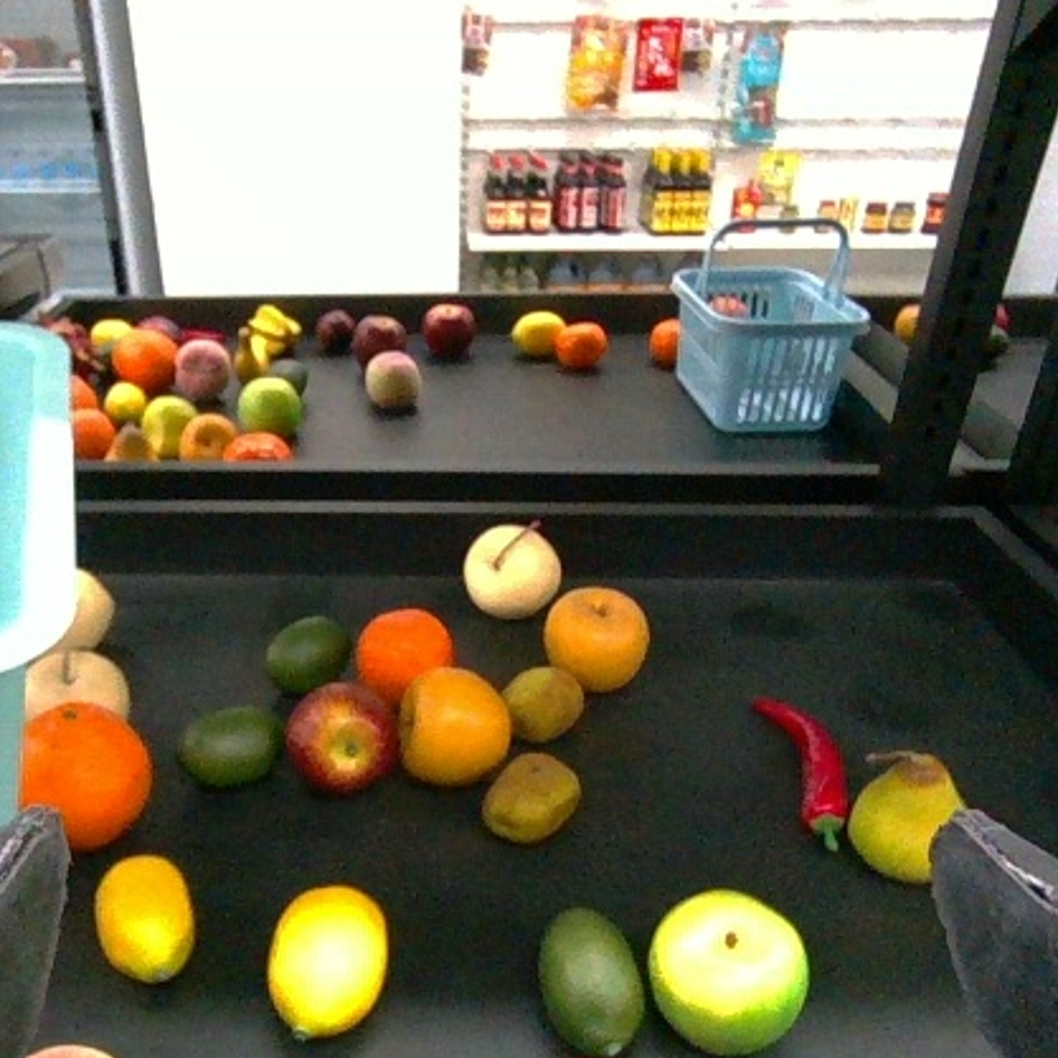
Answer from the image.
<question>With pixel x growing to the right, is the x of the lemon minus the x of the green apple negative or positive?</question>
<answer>Negative</answer>
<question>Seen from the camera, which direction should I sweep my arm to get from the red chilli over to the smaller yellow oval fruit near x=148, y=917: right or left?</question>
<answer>Left</answer>
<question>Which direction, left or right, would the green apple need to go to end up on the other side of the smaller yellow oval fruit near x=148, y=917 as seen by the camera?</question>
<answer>Left</answer>
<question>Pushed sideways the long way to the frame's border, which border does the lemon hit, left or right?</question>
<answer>Right</answer>
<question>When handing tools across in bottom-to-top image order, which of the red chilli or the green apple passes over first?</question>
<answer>The green apple</answer>
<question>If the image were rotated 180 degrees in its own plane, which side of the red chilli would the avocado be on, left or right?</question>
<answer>Right</answer>
